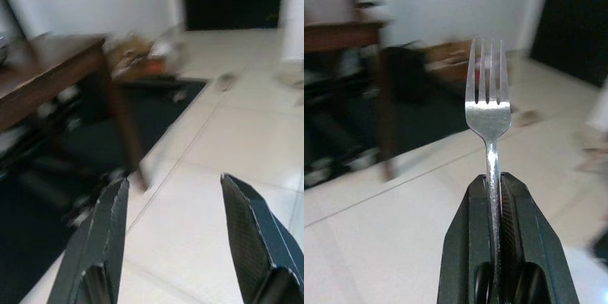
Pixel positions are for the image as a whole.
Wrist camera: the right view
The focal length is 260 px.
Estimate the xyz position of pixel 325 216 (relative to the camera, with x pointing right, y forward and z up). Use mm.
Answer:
(-487, 973, -242)

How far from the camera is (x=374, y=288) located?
2.629 feet

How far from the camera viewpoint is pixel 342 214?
0.99 meters

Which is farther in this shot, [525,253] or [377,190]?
[377,190]

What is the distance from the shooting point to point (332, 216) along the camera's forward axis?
0.97m

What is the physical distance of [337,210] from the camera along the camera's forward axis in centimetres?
99.8

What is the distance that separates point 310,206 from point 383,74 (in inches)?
22.85

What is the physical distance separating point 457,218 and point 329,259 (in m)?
0.94

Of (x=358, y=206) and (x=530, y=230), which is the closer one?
(x=530, y=230)

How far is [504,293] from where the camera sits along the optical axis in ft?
0.24

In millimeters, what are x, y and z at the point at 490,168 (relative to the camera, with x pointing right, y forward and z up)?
(14, 104, -7)

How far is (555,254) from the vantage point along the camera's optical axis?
6.8cm

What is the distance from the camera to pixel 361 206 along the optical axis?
40.22 inches

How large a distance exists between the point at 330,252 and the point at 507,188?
0.95 m

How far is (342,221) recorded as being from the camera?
3.159ft

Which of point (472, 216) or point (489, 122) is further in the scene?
point (489, 122)
